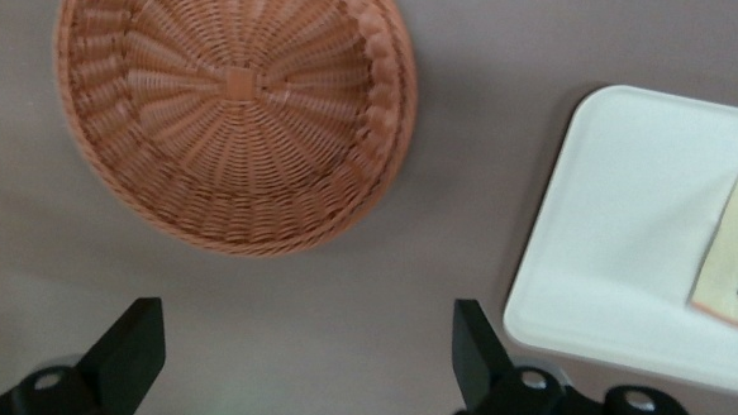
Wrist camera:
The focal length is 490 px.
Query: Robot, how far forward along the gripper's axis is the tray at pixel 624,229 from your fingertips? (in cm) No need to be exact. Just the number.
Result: 27
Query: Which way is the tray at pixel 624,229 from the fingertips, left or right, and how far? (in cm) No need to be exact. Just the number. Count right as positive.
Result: 26
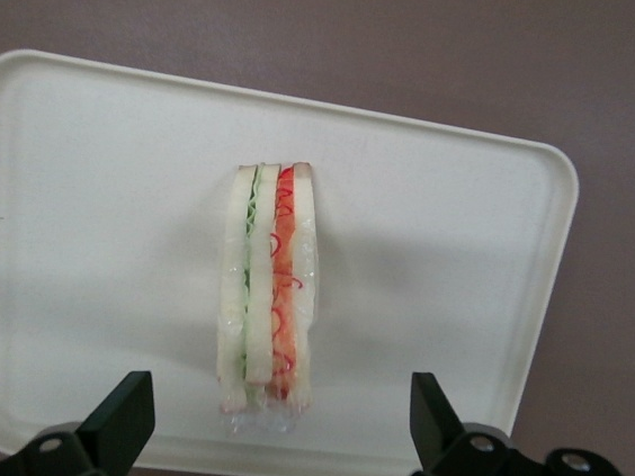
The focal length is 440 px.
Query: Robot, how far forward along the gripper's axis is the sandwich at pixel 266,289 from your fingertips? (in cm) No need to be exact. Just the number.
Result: 6
